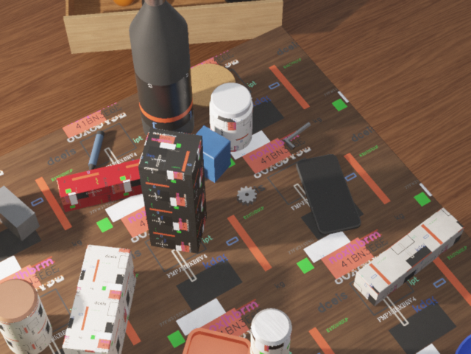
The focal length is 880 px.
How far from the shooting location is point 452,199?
252.3 centimetres

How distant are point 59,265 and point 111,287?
160mm

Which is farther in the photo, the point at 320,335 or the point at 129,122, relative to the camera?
the point at 129,122

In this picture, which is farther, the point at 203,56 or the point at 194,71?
the point at 203,56

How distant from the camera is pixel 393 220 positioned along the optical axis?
1.401 m

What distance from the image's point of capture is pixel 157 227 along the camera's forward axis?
52.15 inches

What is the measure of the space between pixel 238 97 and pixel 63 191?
1.021 feet

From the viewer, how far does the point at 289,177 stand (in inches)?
57.02

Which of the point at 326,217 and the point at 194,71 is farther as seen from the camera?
the point at 194,71

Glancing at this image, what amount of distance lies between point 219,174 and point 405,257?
0.330 metres

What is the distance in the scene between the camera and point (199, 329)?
50.48 inches

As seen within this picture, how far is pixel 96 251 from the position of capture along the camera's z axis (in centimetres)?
126.3

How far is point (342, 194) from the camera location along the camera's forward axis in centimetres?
142.0

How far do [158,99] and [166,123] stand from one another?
0.061 metres

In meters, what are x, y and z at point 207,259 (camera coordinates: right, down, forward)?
(-0.044, 0.127, 1.364)

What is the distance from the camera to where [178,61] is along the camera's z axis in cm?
132.7

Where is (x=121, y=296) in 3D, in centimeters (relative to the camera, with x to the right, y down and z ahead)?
(-15.9, 16.6, 123.7)
